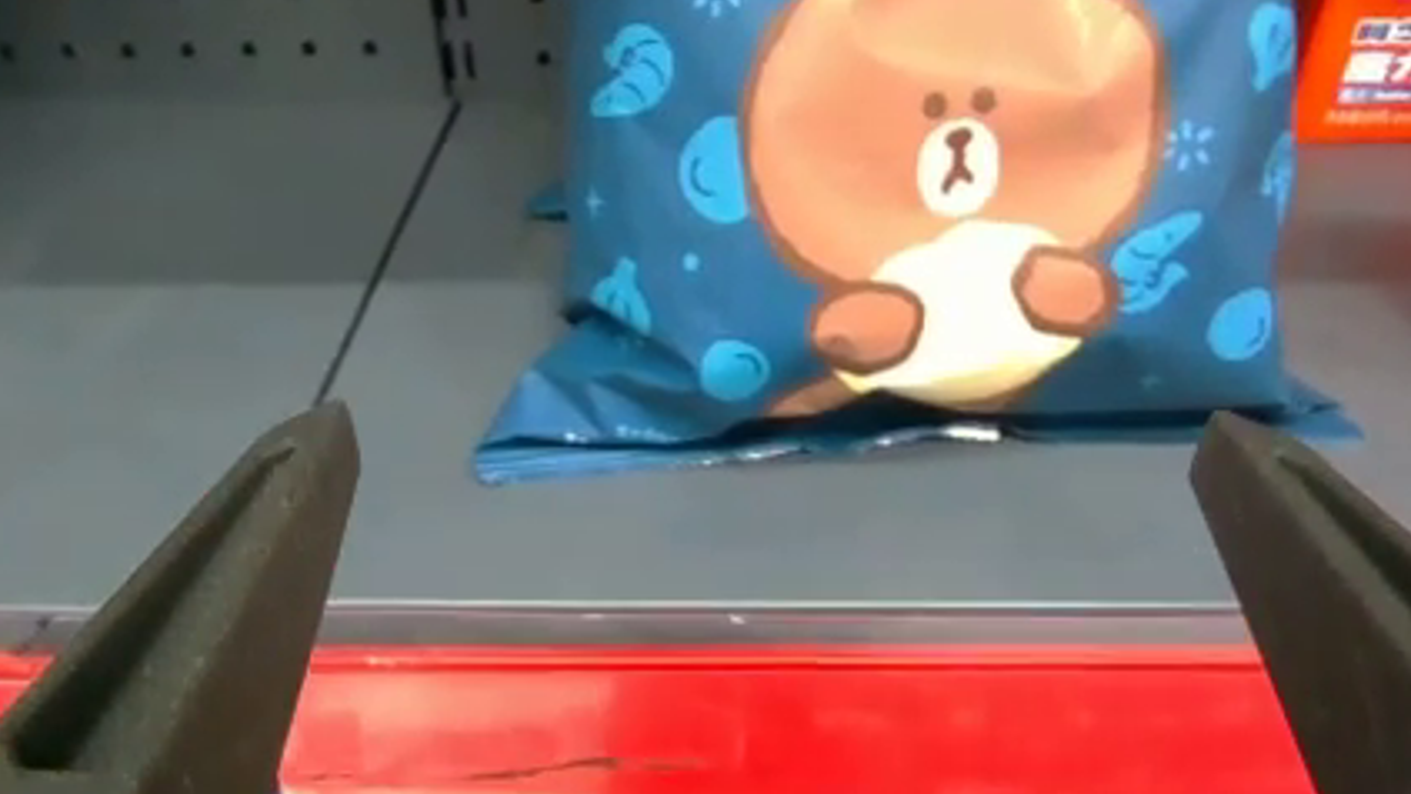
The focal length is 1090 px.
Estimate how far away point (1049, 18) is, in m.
0.226
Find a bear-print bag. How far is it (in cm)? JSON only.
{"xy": [928, 181], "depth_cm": 23.1}
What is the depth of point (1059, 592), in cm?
23.5
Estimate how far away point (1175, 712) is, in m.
0.226
